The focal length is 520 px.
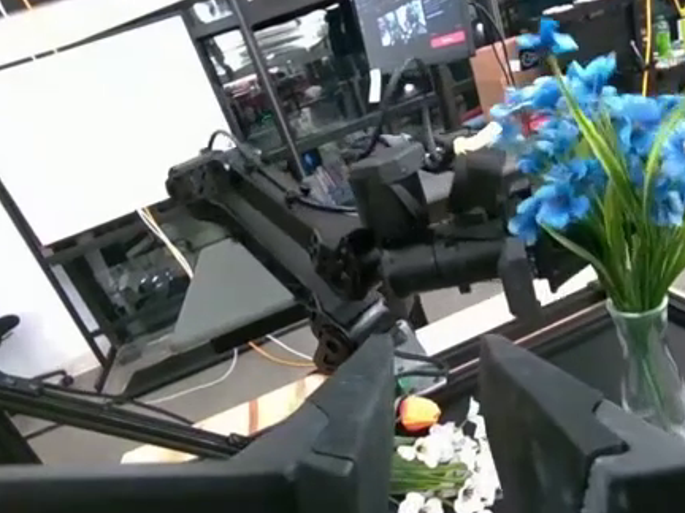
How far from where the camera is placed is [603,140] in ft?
1.05

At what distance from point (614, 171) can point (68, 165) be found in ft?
10.10

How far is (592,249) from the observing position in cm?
37.5

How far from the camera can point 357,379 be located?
8.2 cm

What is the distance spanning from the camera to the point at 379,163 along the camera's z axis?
1.332 feet

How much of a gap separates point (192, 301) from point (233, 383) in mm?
1472

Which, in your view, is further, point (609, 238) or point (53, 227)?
point (53, 227)

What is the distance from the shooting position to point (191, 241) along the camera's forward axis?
10.350 feet

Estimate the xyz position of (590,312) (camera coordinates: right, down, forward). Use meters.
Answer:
(0.317, 0.072, 0.625)

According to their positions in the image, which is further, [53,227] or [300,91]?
[300,91]

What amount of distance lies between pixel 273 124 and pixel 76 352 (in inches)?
73.69

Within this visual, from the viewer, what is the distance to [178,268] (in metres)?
3.34

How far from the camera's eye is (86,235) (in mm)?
3111

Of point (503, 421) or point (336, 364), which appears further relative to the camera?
point (336, 364)

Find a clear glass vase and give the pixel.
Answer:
[644,360]

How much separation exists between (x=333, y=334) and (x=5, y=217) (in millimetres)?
3116

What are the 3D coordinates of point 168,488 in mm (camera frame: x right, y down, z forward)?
(-12, 16, 35)

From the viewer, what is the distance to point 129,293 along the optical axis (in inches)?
133.05
